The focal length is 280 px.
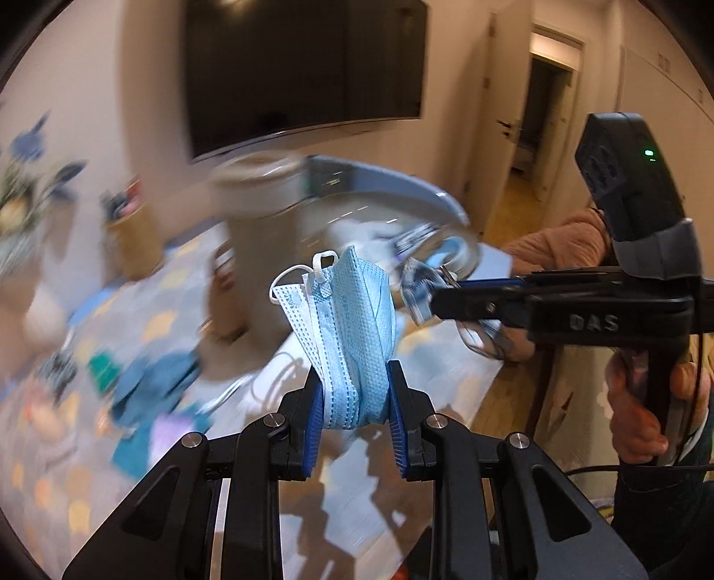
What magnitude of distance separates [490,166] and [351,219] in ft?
5.97

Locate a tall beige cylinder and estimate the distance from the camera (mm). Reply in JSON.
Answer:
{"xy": [259, 232], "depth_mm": 180}

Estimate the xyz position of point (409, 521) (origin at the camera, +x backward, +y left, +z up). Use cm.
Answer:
(-16.9, -4.7, -18.5)

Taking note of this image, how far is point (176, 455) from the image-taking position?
5.4 centimetres

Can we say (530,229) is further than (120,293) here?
Yes

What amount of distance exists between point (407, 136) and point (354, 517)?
53.84 inches

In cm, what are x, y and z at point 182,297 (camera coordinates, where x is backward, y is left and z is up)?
(-33.3, 24.0, 0.1)

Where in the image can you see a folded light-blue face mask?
(348, 321)

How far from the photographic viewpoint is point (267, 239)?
0.19 meters

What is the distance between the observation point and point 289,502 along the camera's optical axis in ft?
0.58

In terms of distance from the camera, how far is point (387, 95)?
680mm

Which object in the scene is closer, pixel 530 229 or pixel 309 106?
pixel 309 106

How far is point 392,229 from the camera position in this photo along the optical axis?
0.44m

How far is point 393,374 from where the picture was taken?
0.348 feet

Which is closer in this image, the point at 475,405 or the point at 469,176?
the point at 475,405

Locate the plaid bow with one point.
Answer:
(417,295)

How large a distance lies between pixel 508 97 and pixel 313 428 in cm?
203.1

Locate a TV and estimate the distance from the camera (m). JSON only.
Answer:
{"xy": [304, 67], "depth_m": 0.404}

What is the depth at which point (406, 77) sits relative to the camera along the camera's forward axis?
2.314 ft

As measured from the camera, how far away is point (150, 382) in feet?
0.70

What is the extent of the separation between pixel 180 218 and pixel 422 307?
0.52 metres
